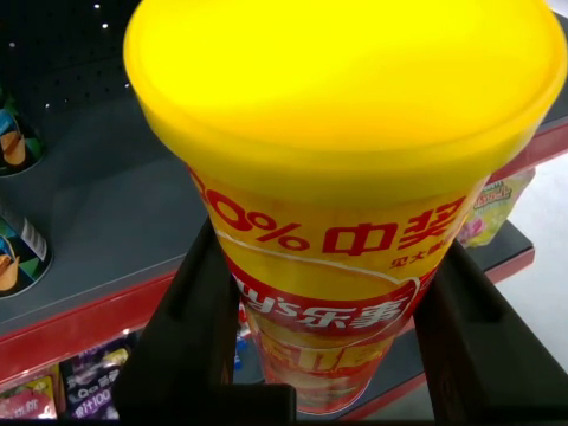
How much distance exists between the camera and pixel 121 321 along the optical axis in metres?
0.326

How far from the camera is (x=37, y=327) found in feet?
0.994

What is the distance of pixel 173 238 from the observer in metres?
0.350

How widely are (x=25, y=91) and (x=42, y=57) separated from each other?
4.9 centimetres

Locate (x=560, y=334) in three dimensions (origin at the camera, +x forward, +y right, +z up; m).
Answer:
(1.219, 0.900, -0.395)

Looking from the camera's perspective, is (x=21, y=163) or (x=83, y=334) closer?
(x=83, y=334)

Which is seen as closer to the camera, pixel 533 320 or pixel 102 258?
pixel 102 258

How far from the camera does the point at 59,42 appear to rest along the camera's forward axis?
44.9cm

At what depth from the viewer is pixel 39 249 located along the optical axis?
1.068 feet

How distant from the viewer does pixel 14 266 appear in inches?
12.03

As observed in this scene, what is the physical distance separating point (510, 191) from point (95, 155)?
28.95 inches

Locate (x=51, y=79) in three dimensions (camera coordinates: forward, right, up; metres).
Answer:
(0.470, -0.281, 0.161)

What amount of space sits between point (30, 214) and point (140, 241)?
12.5 centimetres

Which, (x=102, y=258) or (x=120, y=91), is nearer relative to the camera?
(x=102, y=258)

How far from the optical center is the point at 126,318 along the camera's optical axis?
326 mm

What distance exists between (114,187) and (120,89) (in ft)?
0.582

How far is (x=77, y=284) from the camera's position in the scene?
0.324m
